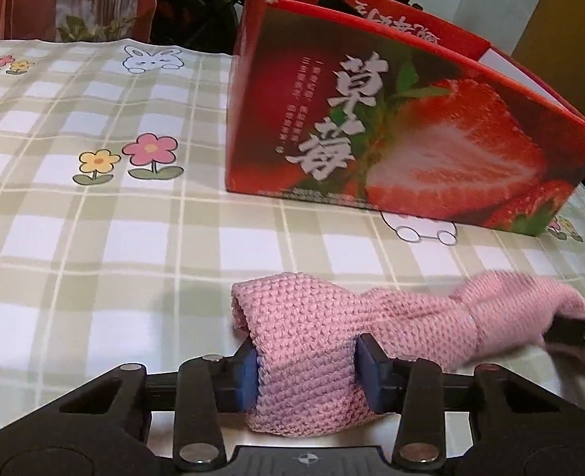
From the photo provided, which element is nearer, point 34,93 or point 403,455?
point 403,455

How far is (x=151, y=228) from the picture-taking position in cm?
20.7

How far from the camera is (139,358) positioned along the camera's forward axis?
15.3cm

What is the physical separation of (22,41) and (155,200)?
15.99 inches

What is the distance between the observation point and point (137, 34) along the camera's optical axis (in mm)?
793

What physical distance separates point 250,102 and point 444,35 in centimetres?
31.9

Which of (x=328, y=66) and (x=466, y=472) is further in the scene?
(x=328, y=66)

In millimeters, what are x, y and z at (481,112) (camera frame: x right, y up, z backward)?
(123, 84, -213)

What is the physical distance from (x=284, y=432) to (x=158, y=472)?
0.093m

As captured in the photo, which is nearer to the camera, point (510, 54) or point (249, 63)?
point (249, 63)

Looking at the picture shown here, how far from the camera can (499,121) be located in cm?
21.8

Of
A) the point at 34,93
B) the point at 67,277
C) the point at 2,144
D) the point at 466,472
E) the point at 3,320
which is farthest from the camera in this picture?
the point at 34,93

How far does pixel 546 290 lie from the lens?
0.653ft

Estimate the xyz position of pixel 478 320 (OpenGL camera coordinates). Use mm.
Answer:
(99, -43, -178)

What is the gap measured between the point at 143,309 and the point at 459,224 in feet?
0.823

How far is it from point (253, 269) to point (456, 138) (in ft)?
0.517

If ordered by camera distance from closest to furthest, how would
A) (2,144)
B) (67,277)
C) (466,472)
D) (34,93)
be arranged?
(466,472) < (67,277) < (2,144) < (34,93)

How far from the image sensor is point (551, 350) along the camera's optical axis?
216 millimetres

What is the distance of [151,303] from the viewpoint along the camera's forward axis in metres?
0.175

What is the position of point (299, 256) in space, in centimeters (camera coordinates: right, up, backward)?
(0.4, -1.1, -22.4)

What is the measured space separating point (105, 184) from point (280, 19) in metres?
0.148

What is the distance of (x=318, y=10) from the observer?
0.164 m

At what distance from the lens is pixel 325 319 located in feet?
0.477
